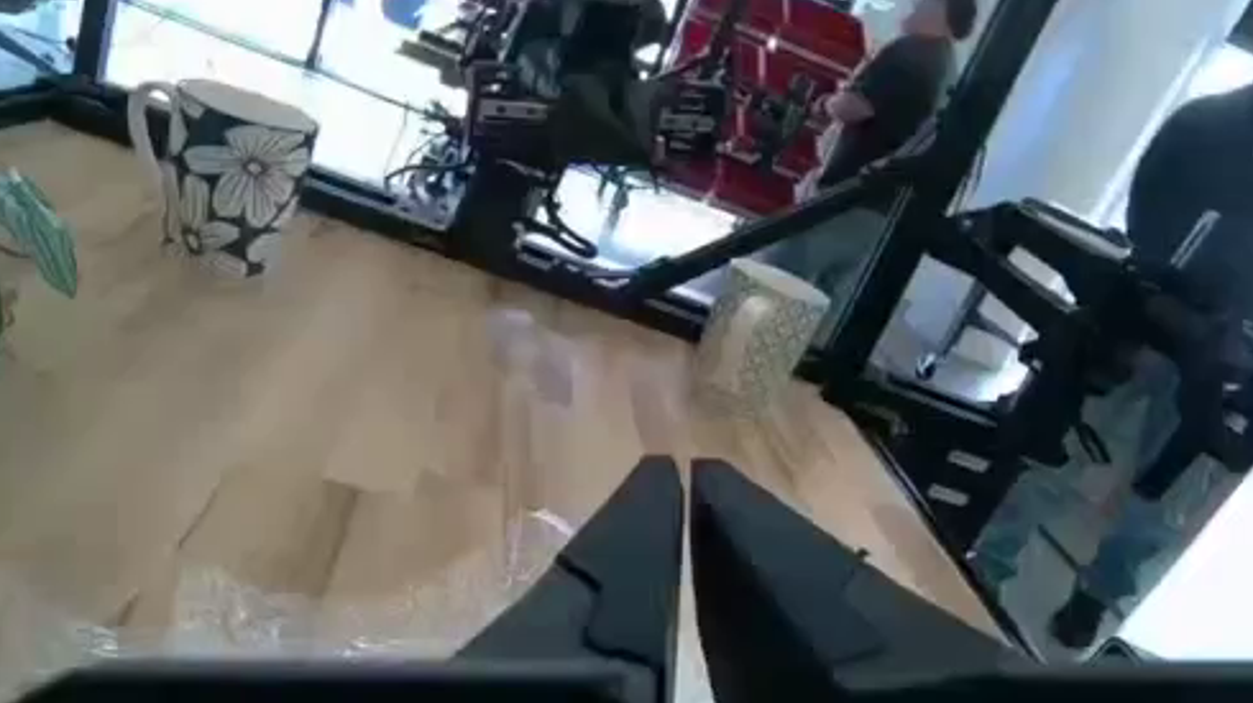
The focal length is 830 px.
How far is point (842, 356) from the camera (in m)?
0.779
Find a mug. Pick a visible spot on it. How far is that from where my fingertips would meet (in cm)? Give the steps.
Where the fingertips would meet: at (692, 502), depth ≈ 11.0 cm
Mug: at (231, 172), depth ≈ 47.3 cm
Forward = object depth - fingertip depth = 47.3 - 11.0 = 36.3 cm
Right of the fingertips ≈ -23.0 cm
Down from the fingertips ≈ -12.5 cm
Distance = √(forward² + right² + down²) = √(36.3² + (-23.0)² + (-12.5)²) = 44.8 cm
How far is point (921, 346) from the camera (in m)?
0.841
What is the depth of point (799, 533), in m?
0.081
